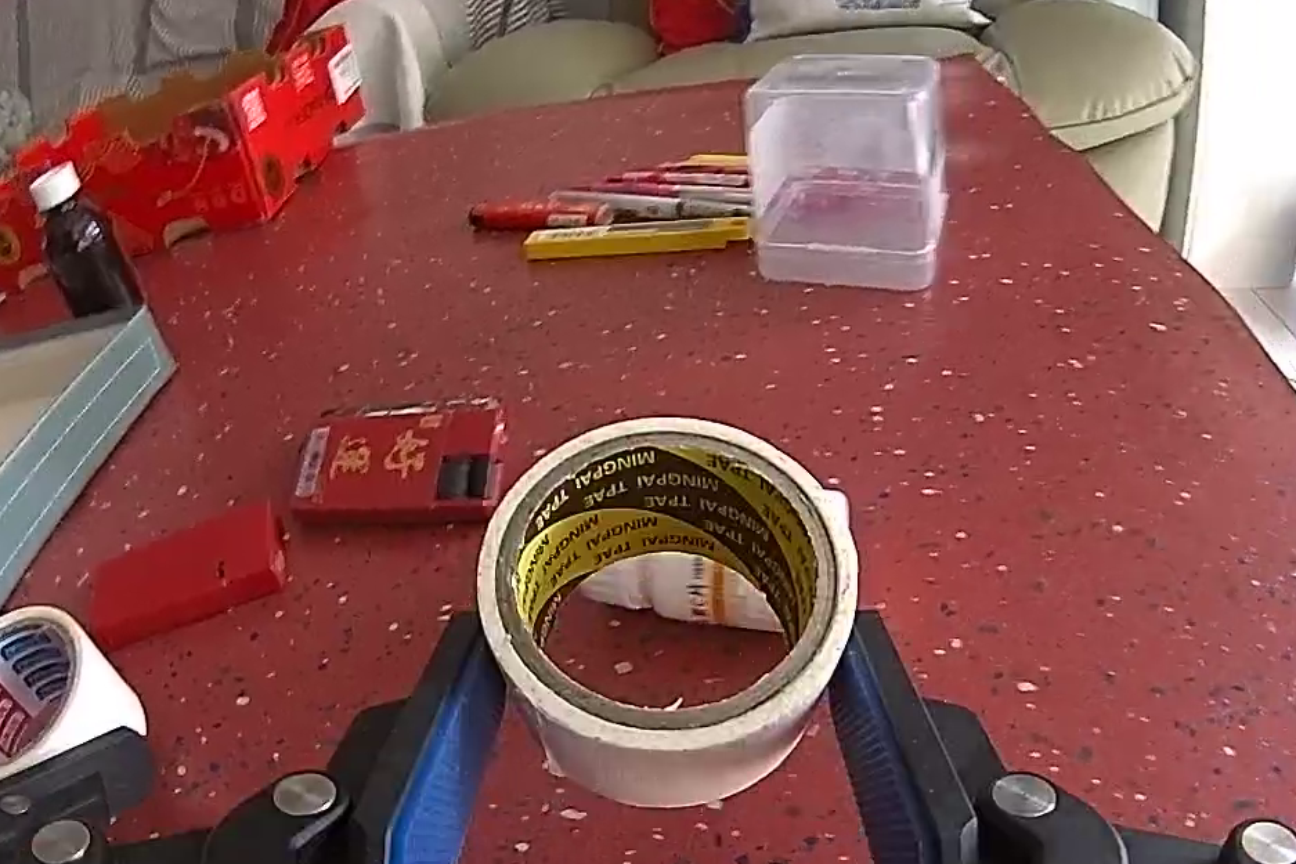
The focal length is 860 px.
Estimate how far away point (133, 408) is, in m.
0.316
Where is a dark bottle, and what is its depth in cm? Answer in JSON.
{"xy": [93, 274], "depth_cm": 35.4}
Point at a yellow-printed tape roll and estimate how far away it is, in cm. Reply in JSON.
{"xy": [639, 487], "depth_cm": 12.0}
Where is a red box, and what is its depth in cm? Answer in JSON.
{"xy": [192, 155], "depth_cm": 47.5}
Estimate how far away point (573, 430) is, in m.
0.269
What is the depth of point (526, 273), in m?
0.373
